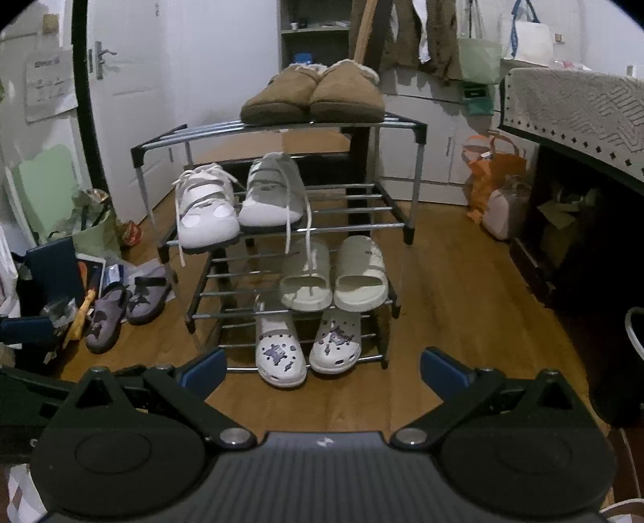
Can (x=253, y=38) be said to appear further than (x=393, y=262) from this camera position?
Yes

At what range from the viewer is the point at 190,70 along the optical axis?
150.3cm

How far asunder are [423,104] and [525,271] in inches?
36.25

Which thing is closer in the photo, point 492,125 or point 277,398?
point 277,398

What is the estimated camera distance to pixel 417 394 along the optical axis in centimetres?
64.4

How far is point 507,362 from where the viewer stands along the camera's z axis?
0.690m

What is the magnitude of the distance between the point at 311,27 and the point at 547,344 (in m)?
1.861

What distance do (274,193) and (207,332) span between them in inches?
19.21

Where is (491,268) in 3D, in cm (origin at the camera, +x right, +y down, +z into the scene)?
(66.8, -4.8, 106.5)

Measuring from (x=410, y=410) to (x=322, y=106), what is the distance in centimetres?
61.1

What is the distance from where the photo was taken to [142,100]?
1300 millimetres

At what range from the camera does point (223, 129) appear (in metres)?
0.434

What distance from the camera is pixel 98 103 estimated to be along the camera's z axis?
939mm

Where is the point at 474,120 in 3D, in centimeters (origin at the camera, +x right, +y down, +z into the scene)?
(77.4, -82.0, 124.1)

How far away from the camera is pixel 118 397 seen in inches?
2.47

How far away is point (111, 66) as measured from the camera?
926mm

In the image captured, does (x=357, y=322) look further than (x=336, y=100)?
Yes

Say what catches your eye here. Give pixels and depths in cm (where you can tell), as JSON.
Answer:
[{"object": "metal shoe rack", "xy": [419, 130], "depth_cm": 42.7}, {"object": "white door", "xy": [120, 100], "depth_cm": 110.0}, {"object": "patterned cloth", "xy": [571, 104]}]
